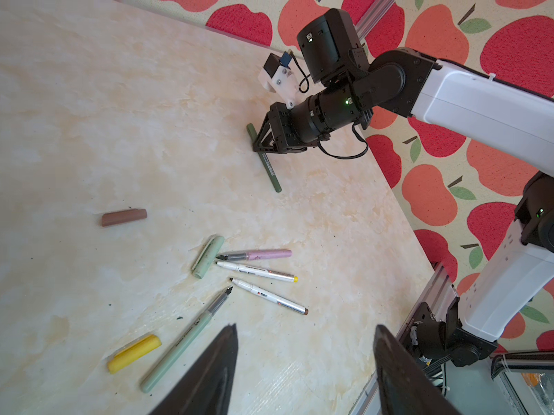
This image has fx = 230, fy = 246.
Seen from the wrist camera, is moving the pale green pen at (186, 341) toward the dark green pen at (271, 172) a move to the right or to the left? right
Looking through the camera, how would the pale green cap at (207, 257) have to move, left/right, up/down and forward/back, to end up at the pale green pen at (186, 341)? left 0.2 inches, down 3.0 inches, back 1.8 inches
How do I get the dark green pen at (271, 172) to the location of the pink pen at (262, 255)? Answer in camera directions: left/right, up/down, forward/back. left 0.1 inches, down 5.0 inches, back 2.9 inches
